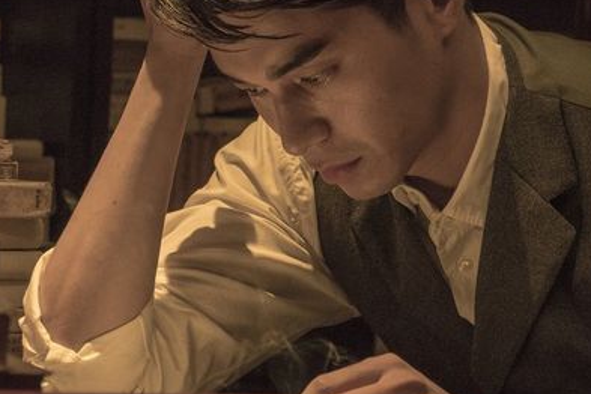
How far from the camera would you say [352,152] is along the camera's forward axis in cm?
143

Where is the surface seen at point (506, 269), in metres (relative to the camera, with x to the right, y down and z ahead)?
(0.20, 0.07, 1.50)

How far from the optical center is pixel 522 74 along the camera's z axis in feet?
5.07

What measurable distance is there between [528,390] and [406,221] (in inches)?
8.3

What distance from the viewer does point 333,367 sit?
2392mm

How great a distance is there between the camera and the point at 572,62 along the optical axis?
1.56m

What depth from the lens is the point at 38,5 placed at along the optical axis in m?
2.94

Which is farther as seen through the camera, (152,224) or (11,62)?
(11,62)

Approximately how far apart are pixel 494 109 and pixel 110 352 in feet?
1.44

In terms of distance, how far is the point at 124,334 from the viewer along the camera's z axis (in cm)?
156

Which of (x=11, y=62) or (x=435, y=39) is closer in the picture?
(x=435, y=39)

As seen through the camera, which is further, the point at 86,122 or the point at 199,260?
the point at 86,122

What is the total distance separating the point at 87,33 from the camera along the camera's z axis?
2.84m

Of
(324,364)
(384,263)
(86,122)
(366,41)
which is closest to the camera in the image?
(366,41)

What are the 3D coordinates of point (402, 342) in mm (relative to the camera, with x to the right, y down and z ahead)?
(113, 154, 1689)

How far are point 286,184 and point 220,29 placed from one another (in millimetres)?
414

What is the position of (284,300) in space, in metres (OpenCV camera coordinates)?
(-0.01, 0.11, 1.74)

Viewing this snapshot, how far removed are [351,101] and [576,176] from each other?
23 cm

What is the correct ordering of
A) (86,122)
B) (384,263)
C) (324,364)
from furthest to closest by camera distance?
(86,122) → (324,364) → (384,263)

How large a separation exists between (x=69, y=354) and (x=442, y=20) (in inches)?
19.0

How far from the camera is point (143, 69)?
162cm

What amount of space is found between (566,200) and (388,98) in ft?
0.65

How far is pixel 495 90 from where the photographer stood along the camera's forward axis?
1523 millimetres
